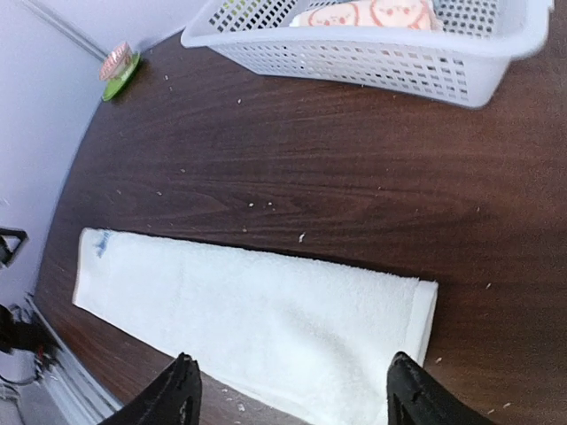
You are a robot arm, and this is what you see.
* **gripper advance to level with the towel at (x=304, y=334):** 99 millimeters
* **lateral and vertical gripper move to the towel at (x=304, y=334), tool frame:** 11 millimeters right, 87 millimeters down
